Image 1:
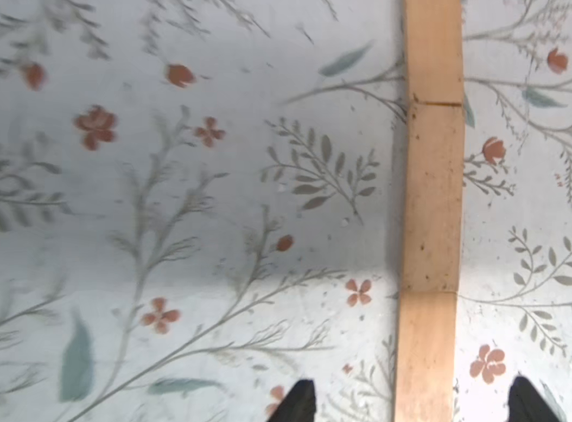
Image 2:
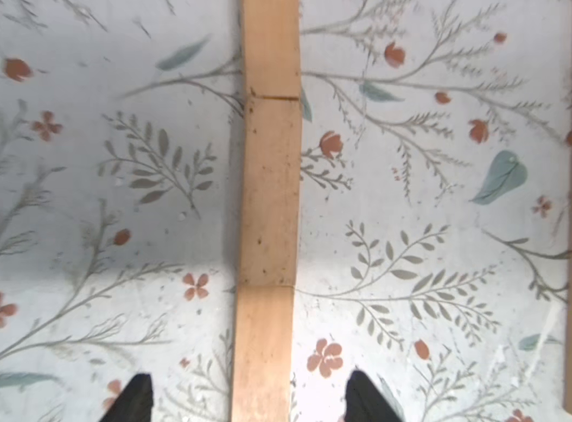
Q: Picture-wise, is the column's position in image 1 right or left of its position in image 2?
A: right
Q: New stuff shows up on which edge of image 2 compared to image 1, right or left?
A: right
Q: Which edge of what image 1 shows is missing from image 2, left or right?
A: left
